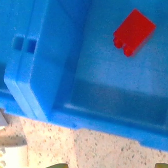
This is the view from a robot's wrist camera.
the small red brick at (133,32) width, estimated (mm): 32
the small red brick at (133,32) max extent (mm): 48
the small red brick at (133,32) depth value (mm): 225
